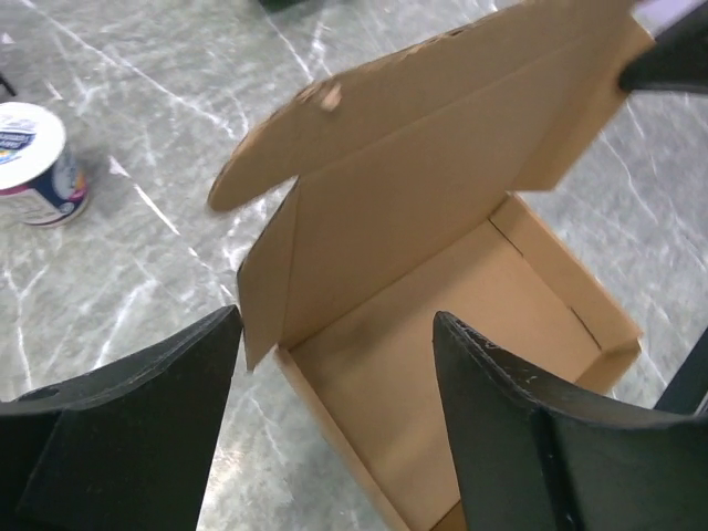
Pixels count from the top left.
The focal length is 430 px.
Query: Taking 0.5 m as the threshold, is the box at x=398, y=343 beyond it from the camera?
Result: No
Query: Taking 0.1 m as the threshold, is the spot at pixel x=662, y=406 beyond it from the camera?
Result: Yes
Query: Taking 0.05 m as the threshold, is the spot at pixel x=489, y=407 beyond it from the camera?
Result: Yes
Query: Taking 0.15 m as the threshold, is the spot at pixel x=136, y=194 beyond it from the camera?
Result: Yes
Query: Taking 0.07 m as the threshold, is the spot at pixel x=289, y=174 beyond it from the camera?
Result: Yes
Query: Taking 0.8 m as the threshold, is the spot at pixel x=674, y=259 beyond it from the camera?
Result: No
